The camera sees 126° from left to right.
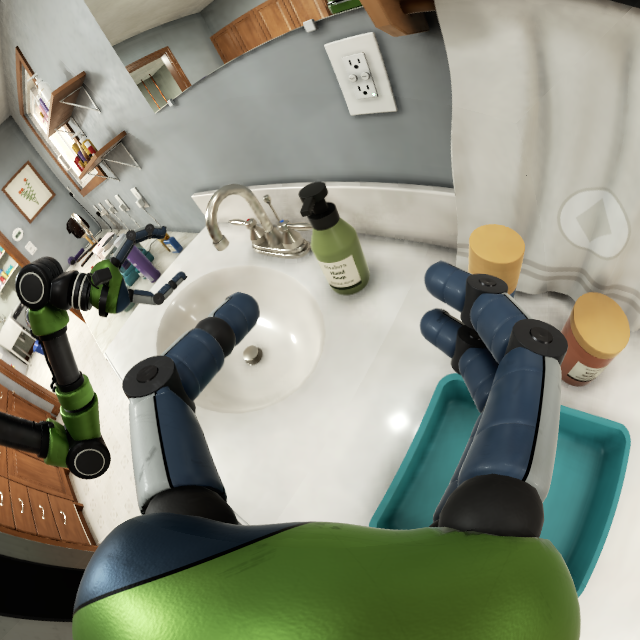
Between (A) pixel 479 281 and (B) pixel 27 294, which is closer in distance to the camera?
(A) pixel 479 281

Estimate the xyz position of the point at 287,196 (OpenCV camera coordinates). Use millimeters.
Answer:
(-68, -259, 569)

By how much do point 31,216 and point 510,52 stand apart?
3.238m

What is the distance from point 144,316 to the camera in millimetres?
687

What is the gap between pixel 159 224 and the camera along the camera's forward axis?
1.145 meters

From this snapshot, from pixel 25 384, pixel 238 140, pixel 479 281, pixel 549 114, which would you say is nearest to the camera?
pixel 479 281

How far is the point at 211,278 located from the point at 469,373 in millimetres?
684

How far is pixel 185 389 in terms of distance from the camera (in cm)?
8.7

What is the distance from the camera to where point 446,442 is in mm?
291

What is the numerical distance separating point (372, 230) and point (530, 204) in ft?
1.043

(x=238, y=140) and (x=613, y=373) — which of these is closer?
(x=613, y=373)

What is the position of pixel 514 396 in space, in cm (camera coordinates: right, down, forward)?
(4.0, 1.6, 4.9)

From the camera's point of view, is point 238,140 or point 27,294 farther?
point 238,140

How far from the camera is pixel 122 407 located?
5.958 feet

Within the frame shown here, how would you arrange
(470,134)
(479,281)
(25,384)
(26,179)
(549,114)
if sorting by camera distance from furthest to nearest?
1. (25,384)
2. (26,179)
3. (470,134)
4. (549,114)
5. (479,281)

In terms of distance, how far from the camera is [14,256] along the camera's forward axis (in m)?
1.551

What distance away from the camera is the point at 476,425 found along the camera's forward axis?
0.075 meters

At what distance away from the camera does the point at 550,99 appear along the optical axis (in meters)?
0.141

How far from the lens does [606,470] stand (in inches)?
6.84

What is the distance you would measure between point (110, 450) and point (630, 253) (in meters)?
2.596

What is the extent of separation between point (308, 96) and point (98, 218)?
2.556 metres

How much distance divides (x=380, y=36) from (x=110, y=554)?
0.446m

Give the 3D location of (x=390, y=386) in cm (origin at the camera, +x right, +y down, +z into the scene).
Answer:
(9.1, 8.6, 36.1)
